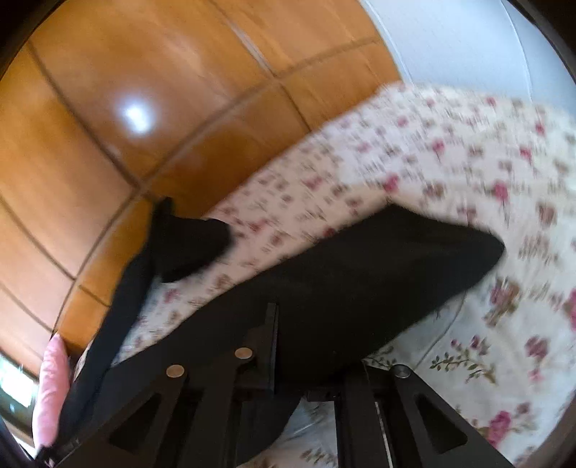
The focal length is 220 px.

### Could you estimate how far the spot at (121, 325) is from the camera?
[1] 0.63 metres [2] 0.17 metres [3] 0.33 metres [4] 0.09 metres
[3]

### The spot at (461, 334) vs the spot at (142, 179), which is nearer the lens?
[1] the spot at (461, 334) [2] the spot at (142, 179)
[1]

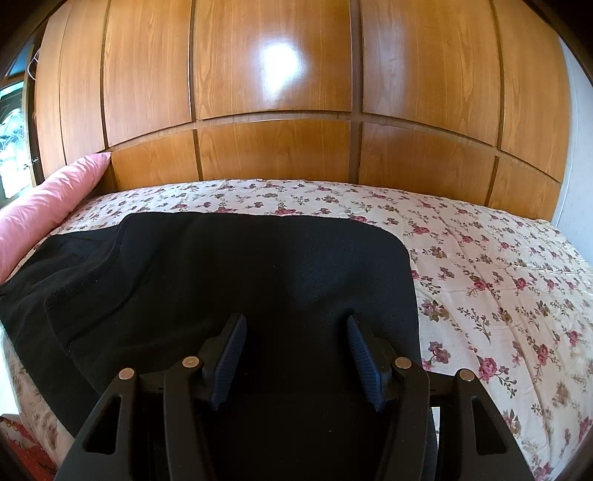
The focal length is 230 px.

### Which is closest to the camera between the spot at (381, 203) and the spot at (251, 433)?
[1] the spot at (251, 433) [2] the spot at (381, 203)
[1]

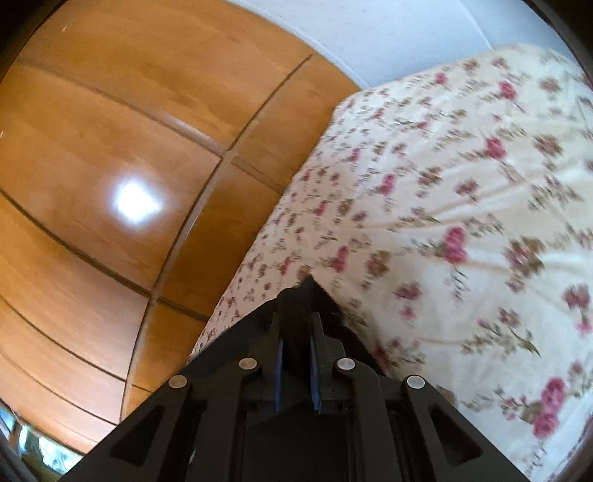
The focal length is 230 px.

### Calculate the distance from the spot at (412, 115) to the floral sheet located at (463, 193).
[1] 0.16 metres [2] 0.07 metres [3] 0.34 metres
[1]

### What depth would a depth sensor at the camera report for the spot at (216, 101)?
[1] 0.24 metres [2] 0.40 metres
[2]

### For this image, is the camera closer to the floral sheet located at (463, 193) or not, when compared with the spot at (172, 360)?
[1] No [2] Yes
[2]

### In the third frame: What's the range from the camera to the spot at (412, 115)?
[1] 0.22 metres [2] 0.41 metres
[1]

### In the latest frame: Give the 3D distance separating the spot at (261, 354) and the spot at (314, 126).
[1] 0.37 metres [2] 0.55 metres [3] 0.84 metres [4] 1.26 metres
[2]

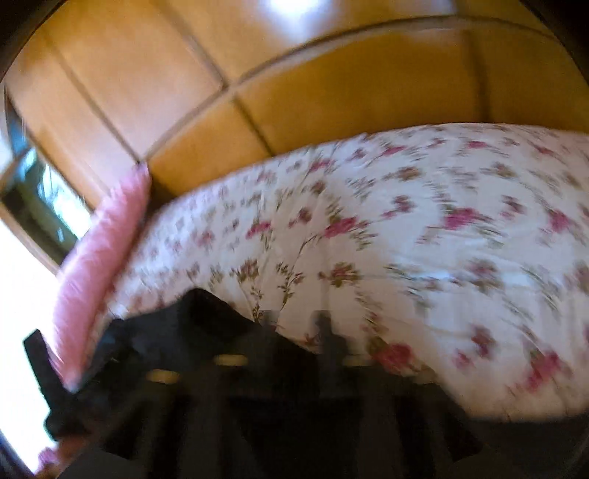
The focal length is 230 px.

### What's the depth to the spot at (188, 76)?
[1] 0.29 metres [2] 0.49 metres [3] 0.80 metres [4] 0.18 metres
[1]

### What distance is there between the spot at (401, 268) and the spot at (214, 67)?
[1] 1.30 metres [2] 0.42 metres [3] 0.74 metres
[2]

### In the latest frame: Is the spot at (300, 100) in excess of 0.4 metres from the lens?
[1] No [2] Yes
[1]

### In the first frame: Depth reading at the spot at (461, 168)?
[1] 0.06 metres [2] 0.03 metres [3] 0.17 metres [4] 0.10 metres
[3]

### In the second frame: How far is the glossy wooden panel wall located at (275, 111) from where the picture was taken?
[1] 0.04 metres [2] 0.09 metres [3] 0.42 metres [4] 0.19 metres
[3]

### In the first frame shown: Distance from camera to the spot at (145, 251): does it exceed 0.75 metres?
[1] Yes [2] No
[2]

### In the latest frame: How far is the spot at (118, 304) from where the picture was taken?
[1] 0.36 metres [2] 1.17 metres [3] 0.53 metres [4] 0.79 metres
[1]

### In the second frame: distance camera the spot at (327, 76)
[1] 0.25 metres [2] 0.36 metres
[2]

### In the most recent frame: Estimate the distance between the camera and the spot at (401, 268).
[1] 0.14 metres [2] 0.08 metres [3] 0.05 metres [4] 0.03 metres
[1]

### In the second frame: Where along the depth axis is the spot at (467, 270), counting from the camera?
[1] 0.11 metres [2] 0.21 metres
[2]

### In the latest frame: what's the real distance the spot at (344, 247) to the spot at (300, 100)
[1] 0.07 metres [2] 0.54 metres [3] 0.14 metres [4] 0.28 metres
[4]

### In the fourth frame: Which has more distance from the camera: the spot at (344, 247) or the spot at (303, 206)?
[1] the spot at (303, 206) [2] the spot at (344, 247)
[1]

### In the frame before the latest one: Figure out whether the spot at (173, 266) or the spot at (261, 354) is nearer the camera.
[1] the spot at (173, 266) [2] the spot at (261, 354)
[2]

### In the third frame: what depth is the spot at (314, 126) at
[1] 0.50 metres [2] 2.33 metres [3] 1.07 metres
[1]

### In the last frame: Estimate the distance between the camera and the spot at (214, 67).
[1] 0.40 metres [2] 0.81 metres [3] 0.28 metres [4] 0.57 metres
[3]

